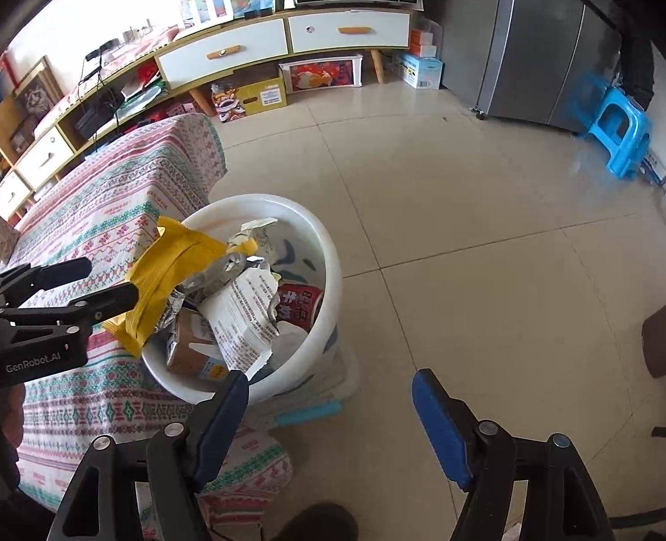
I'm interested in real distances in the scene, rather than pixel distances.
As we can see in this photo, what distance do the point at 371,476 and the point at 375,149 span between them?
0.803 m

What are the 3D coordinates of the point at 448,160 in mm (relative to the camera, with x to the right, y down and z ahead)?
(340, -335, 726)

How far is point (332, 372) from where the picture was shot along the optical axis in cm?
33.0

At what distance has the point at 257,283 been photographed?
0.198 m

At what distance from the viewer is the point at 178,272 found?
195 millimetres

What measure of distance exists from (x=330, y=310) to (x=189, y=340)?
0.354 feet

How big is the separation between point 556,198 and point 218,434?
1010 millimetres

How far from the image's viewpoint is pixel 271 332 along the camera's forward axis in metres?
0.180

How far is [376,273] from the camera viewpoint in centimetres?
54.6

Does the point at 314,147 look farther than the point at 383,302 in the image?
Yes

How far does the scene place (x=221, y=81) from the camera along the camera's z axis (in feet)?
2.792

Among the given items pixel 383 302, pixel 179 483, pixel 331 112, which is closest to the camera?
pixel 179 483

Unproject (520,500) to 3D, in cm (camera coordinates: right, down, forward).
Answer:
(37.0, 42.7, 29.1)

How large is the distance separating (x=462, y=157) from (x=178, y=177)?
0.766 meters

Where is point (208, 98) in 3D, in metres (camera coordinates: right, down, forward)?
(-0.507, -0.730, 0.897)

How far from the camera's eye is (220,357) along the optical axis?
0.640 ft

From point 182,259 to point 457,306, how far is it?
48.3 centimetres

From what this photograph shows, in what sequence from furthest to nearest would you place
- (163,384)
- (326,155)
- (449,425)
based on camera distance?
(326,155)
(163,384)
(449,425)

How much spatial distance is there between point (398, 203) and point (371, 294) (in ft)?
0.834

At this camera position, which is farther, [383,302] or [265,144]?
[265,144]

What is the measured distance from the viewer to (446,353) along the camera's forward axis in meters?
0.458

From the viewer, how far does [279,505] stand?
13.12 inches

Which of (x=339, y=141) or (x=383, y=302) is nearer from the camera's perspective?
(x=383, y=302)
